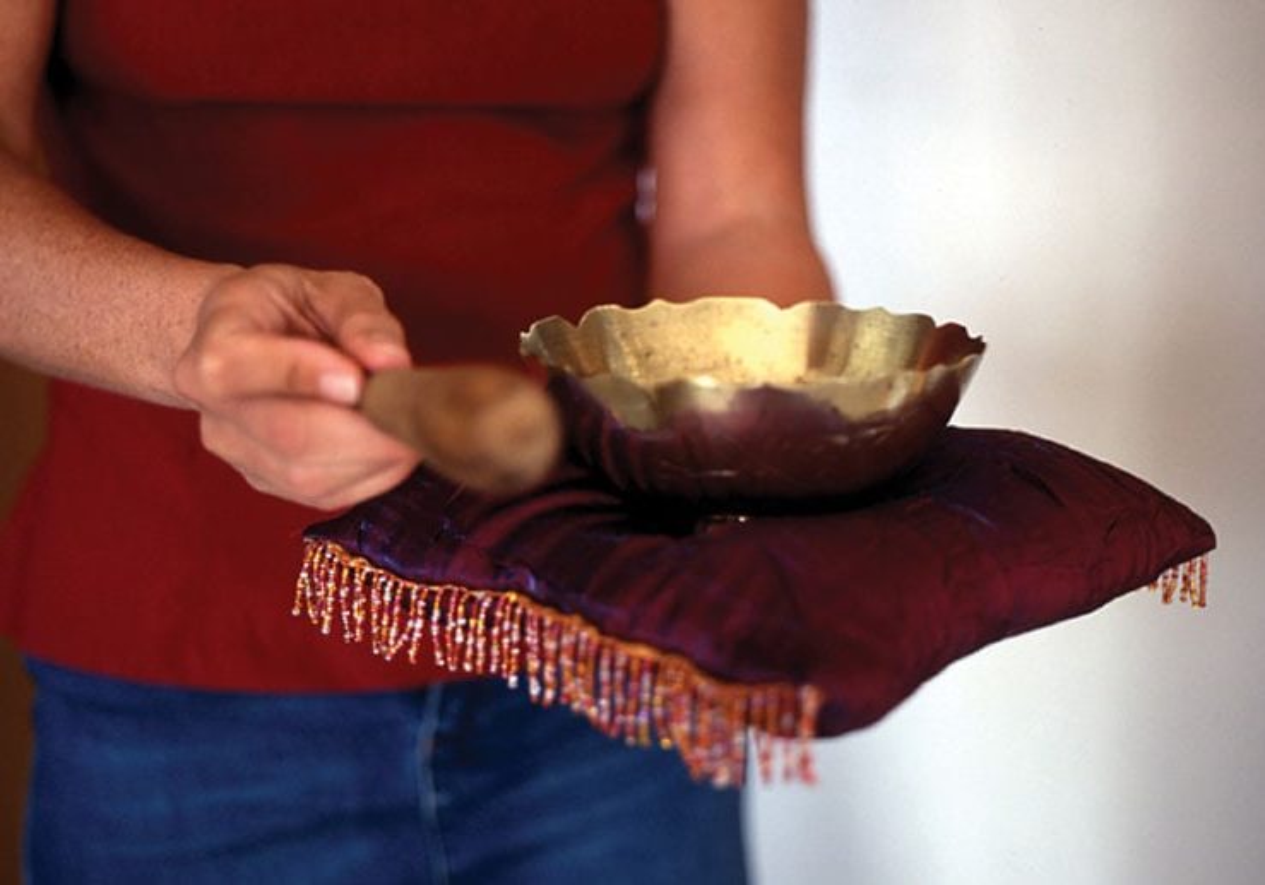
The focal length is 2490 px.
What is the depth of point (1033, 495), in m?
1.00
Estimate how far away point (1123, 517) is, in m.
1.02
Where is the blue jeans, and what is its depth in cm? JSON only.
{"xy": [355, 791], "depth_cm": 115.0}
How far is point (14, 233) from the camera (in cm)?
102.0
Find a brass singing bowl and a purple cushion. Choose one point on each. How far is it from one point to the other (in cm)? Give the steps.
Brass singing bowl: pixel (754, 394), depth ~ 92.7 cm
Purple cushion: pixel (748, 586), depth ~ 86.9 cm
Offset across the image ~ 6.8 cm
Depth offset = 92.7 - 86.9 = 5.8 cm
Straight-line distance = sqrt(offset across the image**2 + depth offset**2) = sqrt(6.8**2 + 5.8**2) = 8.9 cm
